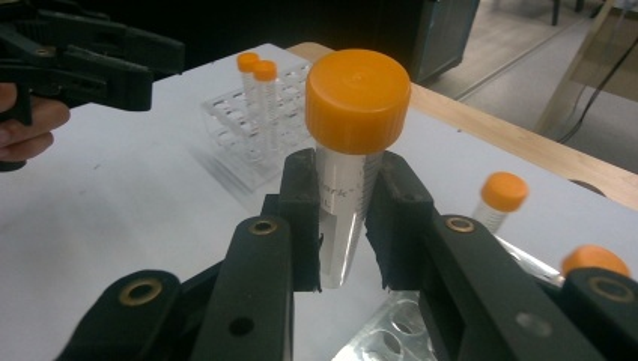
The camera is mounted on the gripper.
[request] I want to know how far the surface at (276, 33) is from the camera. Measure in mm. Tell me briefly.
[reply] The camera sees the surface at (276, 33) at a depth of 1186 millimeters.
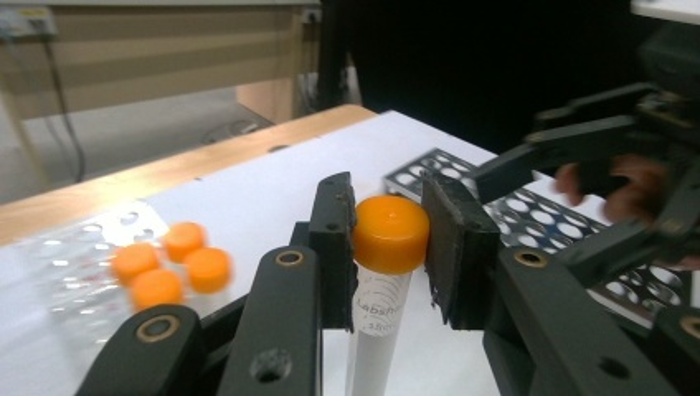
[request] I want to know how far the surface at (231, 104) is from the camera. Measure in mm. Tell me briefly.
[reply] The camera sees the surface at (231, 104) at a depth of 2322 millimeters.
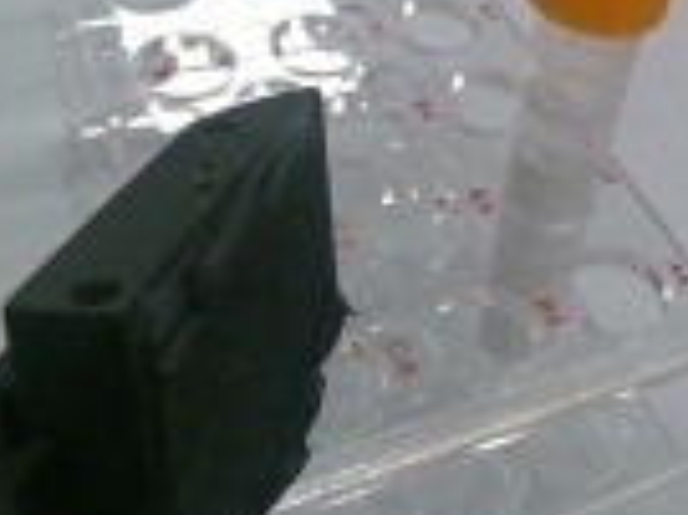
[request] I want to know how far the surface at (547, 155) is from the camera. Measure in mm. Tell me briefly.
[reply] The camera sees the surface at (547, 155) at a depth of 174 millimeters.
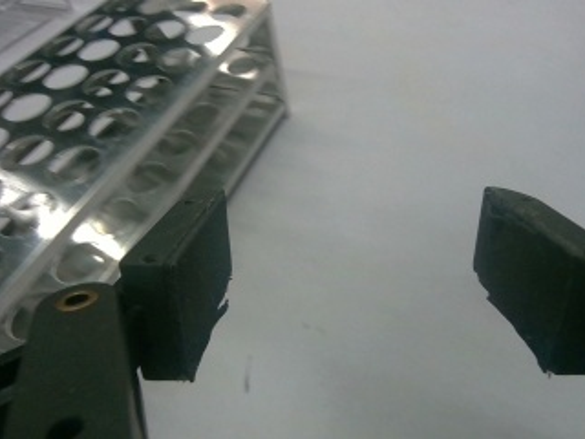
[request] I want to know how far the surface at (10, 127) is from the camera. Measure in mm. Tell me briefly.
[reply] The camera sees the surface at (10, 127) at a depth of 170 millimeters.
